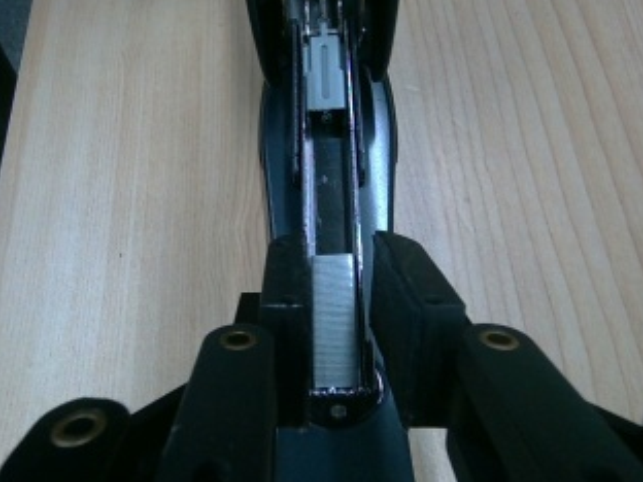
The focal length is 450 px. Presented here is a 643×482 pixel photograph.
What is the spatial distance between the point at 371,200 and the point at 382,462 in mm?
81

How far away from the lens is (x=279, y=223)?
157 millimetres

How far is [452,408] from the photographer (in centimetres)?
7.5

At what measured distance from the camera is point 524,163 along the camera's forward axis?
179 mm

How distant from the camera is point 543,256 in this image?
16.6 centimetres

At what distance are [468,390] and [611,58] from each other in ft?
0.63

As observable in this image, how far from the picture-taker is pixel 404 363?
3.06 inches

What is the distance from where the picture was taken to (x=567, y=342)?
0.16 metres

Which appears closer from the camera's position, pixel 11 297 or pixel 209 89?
pixel 11 297

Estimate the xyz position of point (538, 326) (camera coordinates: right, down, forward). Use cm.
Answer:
(7.5, 3.0, 15.8)

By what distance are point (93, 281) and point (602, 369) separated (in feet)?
0.60

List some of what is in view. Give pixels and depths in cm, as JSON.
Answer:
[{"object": "open magazine", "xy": [330, 149], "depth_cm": 13.9}]

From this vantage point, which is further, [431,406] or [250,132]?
[250,132]

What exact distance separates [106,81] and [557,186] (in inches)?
7.78

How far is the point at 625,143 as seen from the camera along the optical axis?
0.591 feet

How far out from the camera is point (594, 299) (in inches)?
6.30

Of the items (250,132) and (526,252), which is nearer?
(526,252)

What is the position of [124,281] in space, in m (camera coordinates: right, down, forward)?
(-0.076, 0.015, 0.168)
